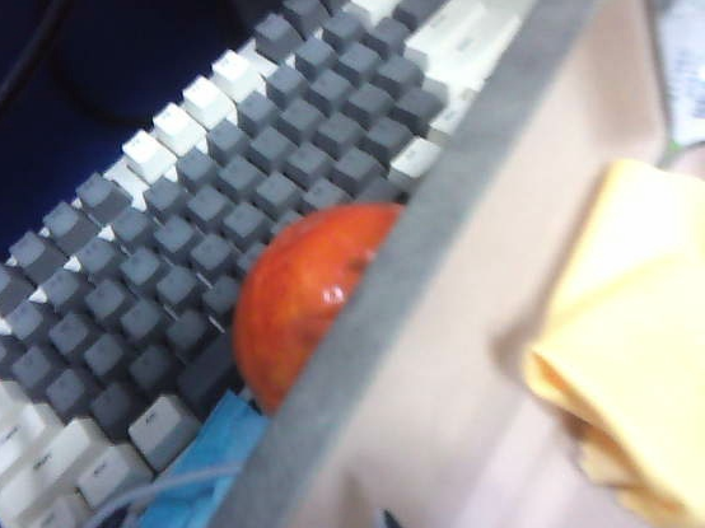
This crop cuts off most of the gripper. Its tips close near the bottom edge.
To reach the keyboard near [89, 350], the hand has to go left.
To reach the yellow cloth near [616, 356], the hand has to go right.
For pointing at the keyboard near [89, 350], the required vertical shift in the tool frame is down.
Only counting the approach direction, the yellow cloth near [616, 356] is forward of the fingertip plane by 1.5 inches.
